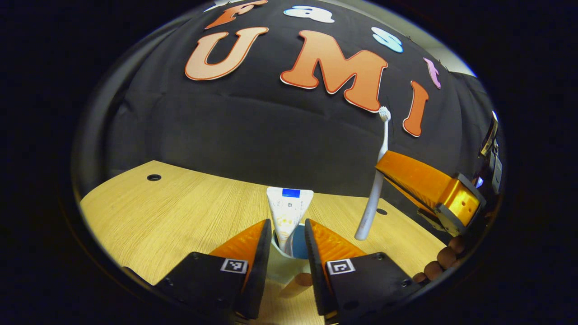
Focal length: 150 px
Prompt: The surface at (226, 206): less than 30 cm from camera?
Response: no

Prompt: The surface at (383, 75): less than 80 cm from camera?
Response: yes

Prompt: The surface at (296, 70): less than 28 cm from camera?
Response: no

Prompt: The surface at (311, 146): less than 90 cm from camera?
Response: yes

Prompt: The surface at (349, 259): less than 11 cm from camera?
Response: yes

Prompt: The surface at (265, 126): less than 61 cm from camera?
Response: yes

